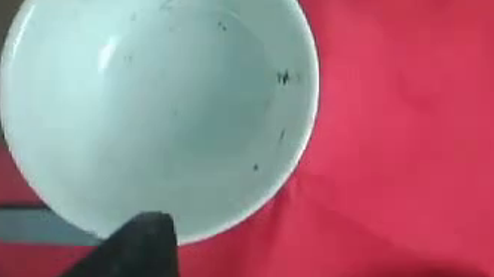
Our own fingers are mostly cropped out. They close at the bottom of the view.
I need the approach-axis distance from the fingertips to the white ceramic bowl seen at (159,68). In centimetres, please. No need to be exact.
Answer:
21
How much do the fingers need to go left or right to get in line with the white ceramic bowl? In centimetres, please. No need to be exact. Positive means right.
Answer:
-9
